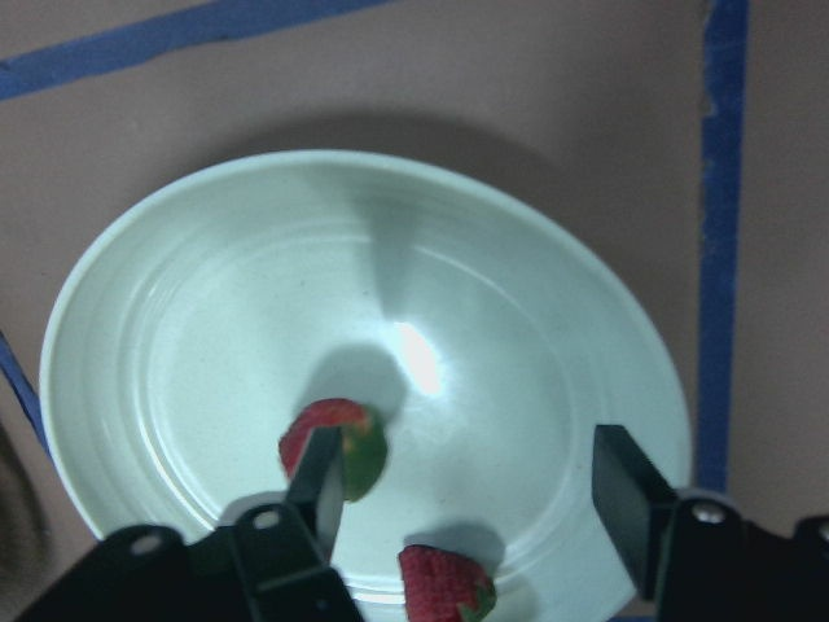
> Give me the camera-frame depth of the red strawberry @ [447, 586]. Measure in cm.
20.7cm
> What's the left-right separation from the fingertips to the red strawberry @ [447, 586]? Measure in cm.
left by 0.4cm
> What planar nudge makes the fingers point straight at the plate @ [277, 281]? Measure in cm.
left by 5.6cm, up by 4.1cm
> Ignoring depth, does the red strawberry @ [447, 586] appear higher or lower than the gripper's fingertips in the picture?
lower
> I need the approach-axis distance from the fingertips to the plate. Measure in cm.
3.0cm
